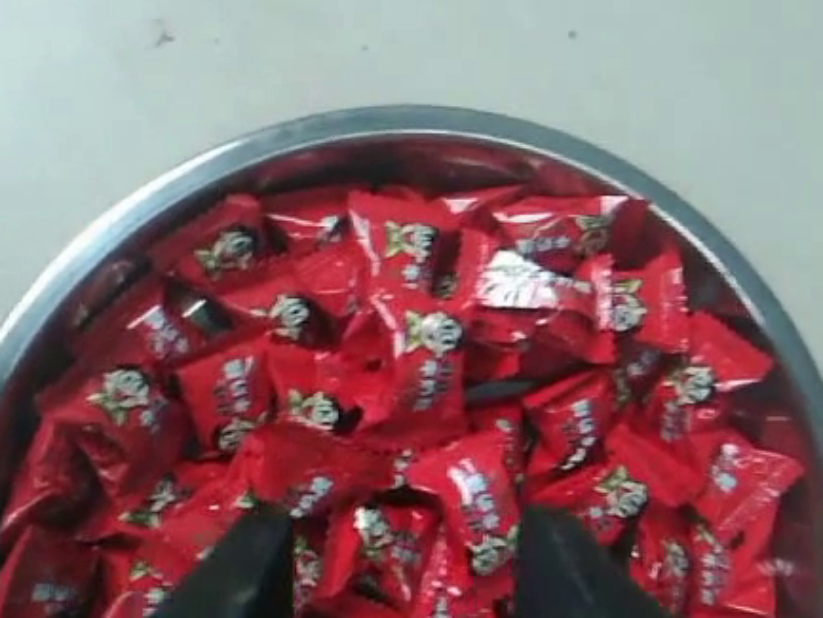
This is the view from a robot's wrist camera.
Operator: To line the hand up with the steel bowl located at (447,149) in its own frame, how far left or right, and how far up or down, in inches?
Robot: Right by 0.5 in, up by 1.1 in
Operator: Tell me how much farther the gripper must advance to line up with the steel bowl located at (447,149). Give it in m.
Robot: Around 0.149 m
